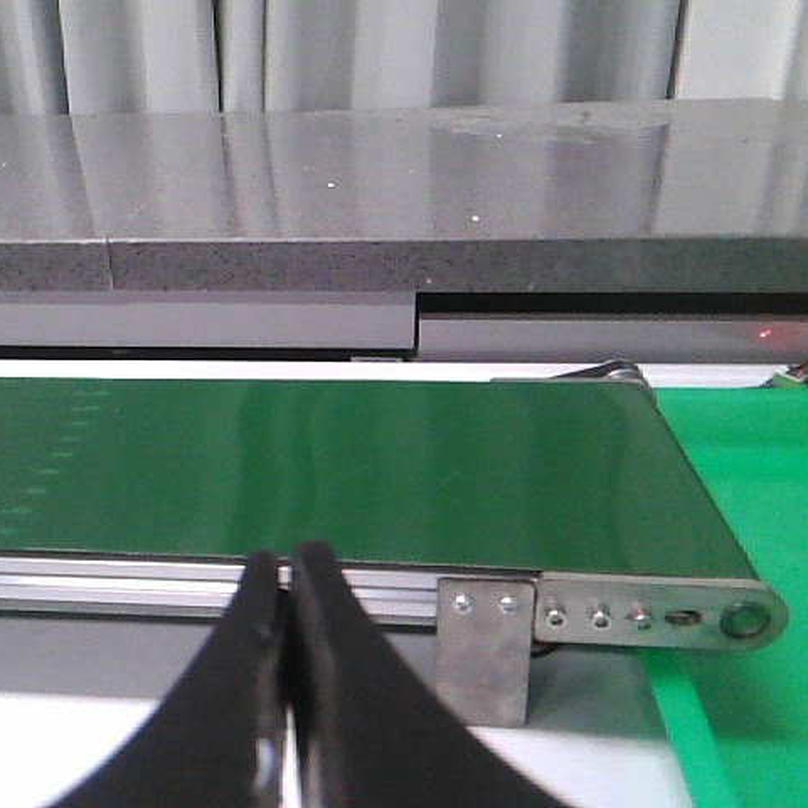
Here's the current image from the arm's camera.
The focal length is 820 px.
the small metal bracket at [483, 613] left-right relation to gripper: right
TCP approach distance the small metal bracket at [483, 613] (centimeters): 14.6
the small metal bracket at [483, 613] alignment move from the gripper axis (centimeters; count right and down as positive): 6.8, 10.7
